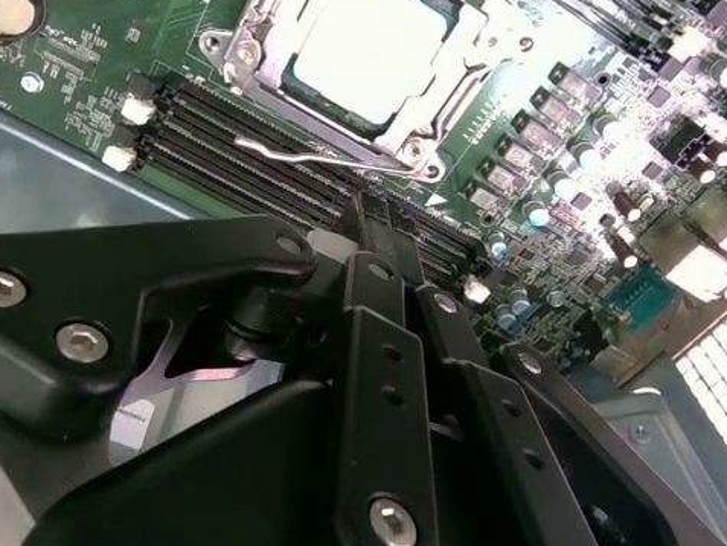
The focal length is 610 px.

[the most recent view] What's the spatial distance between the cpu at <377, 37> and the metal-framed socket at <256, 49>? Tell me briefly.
Around 4.1 cm, point to point.

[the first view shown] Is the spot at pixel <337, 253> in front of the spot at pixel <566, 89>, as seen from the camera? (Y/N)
Y.

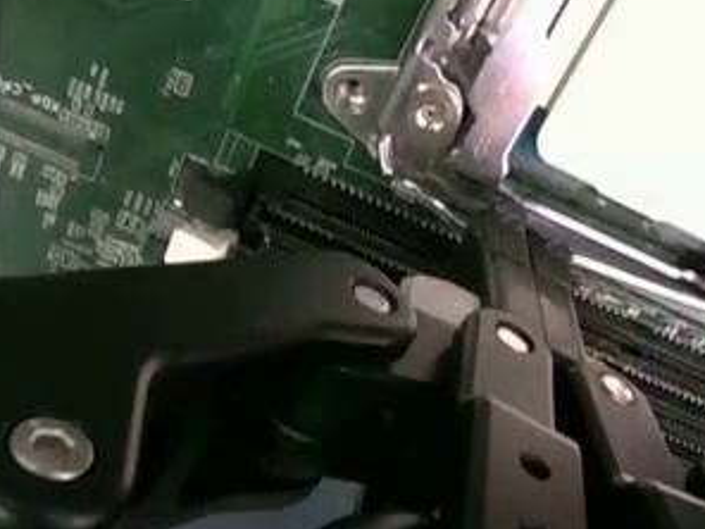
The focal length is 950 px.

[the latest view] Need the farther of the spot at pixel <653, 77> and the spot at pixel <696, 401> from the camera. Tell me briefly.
The spot at pixel <696, 401> sits farther back.

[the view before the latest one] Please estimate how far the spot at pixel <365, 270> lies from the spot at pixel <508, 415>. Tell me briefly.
4.1 cm or so.

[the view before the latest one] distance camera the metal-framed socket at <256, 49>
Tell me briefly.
I'd estimate 20.5 cm.

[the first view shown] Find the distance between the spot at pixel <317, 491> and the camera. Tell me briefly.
6.8 cm or so.

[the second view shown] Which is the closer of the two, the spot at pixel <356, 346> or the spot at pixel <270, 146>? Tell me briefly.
The spot at pixel <356, 346> is closest.

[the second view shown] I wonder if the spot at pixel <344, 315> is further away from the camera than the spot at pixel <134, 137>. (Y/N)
N.

